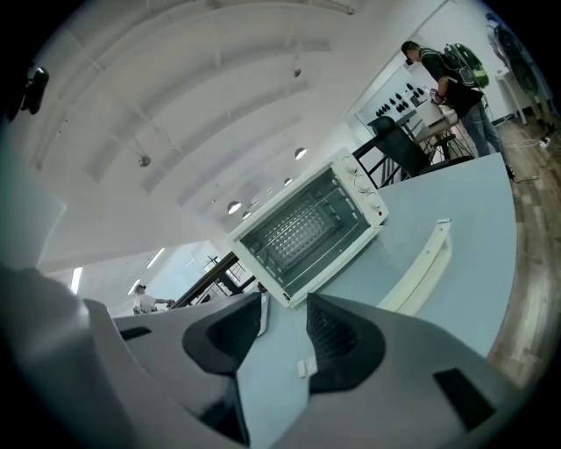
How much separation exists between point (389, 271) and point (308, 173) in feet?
0.960

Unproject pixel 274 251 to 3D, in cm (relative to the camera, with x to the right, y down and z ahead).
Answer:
(-3.9, 10.1, 57.4)

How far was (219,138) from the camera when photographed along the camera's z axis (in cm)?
289.5

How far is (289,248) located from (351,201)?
0.325m

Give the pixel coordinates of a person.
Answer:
(445, 72)

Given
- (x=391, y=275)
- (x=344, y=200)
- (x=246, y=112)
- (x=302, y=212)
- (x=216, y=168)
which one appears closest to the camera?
(x=391, y=275)

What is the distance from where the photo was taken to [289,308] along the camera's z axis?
0.362m

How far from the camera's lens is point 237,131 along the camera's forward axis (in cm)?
311.0

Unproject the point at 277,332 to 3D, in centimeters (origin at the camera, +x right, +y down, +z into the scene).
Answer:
(-1.6, 27.6, 29.6)

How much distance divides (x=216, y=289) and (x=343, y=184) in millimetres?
4143

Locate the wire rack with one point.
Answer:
(298, 230)

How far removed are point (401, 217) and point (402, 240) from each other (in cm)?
11.0

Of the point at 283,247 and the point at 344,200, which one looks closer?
the point at 344,200

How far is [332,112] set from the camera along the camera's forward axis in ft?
10.758

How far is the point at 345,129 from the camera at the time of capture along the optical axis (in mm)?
3775

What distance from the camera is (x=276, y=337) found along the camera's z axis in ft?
0.929

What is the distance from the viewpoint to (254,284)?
0.873 metres

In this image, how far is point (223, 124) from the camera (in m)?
2.626

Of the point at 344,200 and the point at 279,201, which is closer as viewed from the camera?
the point at 279,201
